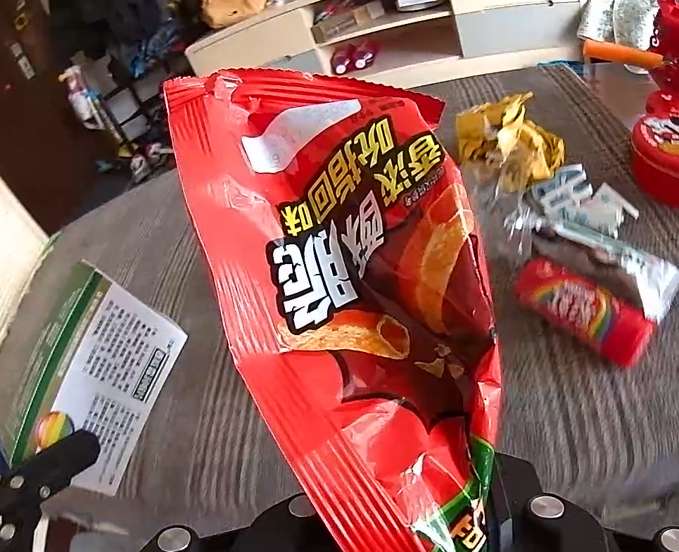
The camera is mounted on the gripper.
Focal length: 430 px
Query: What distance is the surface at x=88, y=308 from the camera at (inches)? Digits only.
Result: 6.5
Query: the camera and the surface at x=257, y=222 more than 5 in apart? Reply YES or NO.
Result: NO
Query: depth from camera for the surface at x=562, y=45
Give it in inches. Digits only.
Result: 49.7
